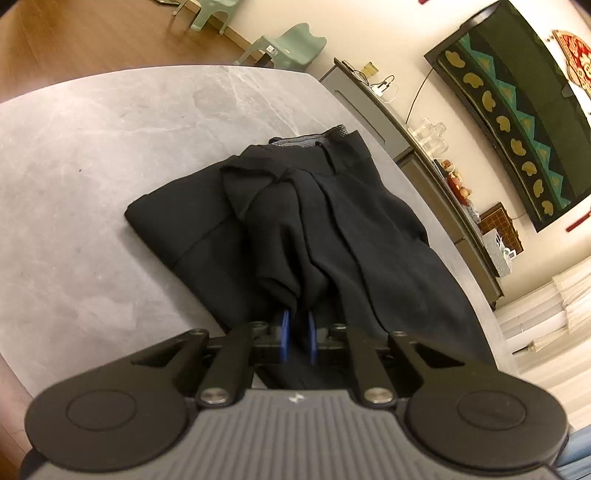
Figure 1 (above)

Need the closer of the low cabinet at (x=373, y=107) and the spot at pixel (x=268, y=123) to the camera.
the spot at pixel (x=268, y=123)

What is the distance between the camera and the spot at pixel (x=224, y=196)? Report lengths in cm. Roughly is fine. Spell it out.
eighteen centimetres

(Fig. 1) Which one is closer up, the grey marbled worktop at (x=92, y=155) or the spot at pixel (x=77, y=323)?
the spot at pixel (x=77, y=323)

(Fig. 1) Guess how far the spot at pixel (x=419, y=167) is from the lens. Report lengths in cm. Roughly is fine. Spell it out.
one hundred twenty-nine centimetres

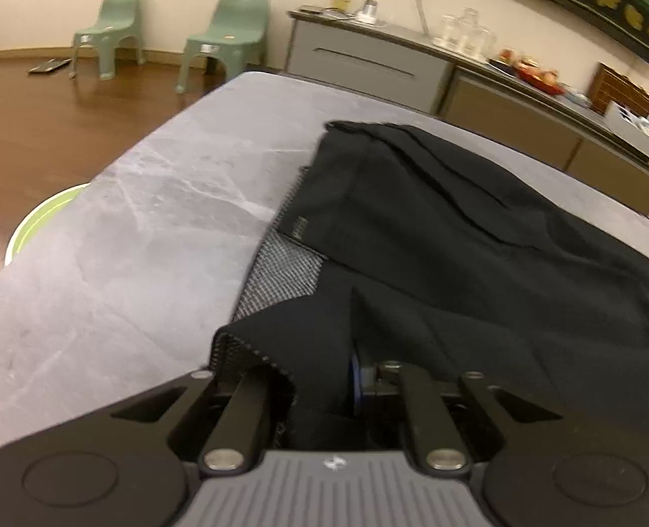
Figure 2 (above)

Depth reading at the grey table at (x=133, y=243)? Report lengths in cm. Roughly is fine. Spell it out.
twenty-four centimetres

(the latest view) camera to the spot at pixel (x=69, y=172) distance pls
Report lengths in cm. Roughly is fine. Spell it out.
ninety-nine centimetres

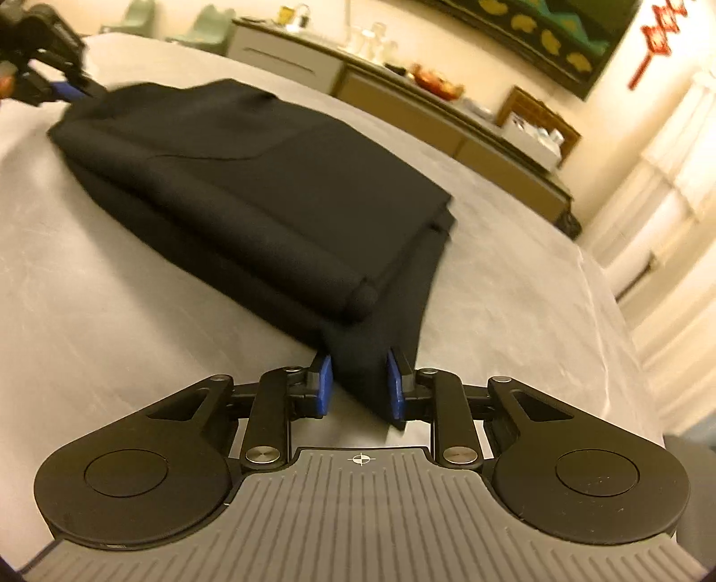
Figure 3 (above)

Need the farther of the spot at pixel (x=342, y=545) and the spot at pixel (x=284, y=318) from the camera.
the spot at pixel (x=284, y=318)

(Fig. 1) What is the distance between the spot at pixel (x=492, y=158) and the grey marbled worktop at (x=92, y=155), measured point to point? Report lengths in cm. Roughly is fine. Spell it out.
one hundred eighty-four centimetres

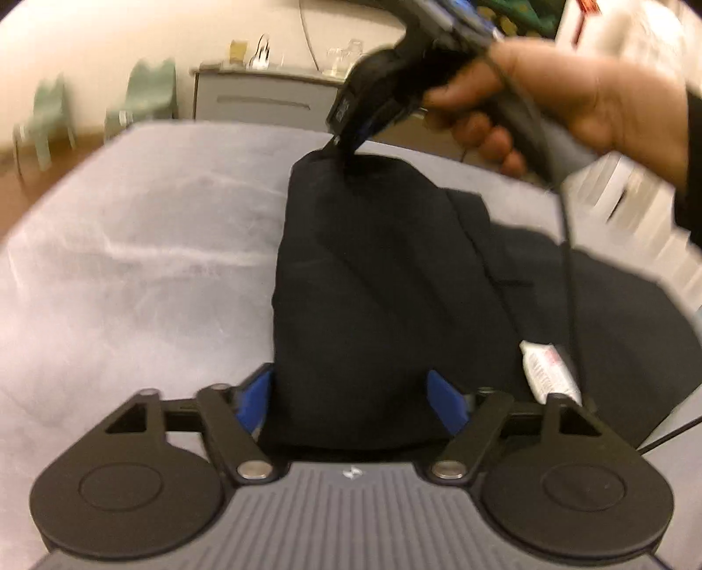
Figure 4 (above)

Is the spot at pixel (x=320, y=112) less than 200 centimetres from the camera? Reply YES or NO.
YES

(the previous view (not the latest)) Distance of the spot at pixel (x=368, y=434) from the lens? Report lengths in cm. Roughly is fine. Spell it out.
fourteen centimetres

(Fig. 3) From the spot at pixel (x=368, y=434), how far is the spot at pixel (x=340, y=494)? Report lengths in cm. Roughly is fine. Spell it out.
nine centimetres

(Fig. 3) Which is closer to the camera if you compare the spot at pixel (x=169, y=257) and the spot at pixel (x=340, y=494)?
the spot at pixel (x=340, y=494)

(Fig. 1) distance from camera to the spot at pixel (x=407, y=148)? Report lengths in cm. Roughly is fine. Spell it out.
one hundred twenty-eight centimetres

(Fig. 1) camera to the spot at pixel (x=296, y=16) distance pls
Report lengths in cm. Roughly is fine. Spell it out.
one hundred thirty-three centimetres

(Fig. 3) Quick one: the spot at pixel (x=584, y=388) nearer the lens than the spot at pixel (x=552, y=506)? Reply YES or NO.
NO

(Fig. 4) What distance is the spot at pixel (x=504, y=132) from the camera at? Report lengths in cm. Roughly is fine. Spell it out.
twenty centimetres

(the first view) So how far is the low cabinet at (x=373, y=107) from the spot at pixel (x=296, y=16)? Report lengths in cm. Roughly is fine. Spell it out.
ninety-one centimetres

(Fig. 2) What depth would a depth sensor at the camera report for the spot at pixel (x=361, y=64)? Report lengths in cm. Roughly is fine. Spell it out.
one hundred twenty centimetres

